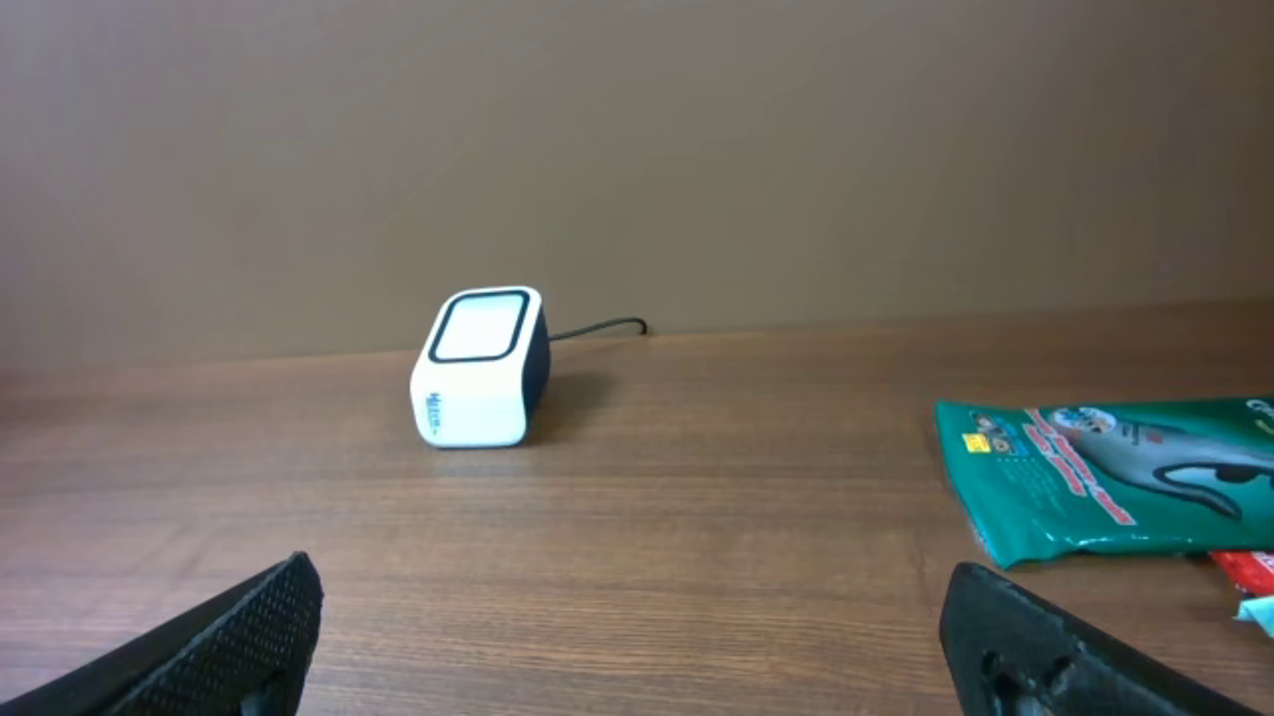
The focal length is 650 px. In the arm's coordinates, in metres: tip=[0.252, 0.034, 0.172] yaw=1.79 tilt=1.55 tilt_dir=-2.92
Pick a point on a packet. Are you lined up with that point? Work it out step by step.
Packet: at (1135, 478)
Spot straight below the gripper: below the picture
Error right in the picture ≈ 0.258 m
Error up in the picture ≈ 0.221 m
Picture right, in the arm's axes = (cos(yaw), sin(yaw)) = (cos(1.79), sin(1.79)) = (-0.217, 0.976)
Picture up, in the arm's axes = (-sin(yaw), cos(yaw)) = (-0.976, -0.217)
Move = error right · picture right + error up · picture up = 0.258 · (-0.217, 0.976) + 0.221 · (-0.976, -0.217) = (-0.272, 0.204) m
New position = tip + move = (0.252, 0.034) + (-0.272, 0.204) = (-0.020, 0.238) m
Distance to move = √((-0.272)² + 0.204²) = 0.340 m
Lined up (within 0.02 m)? 0.340 ≥ 0.02, so no
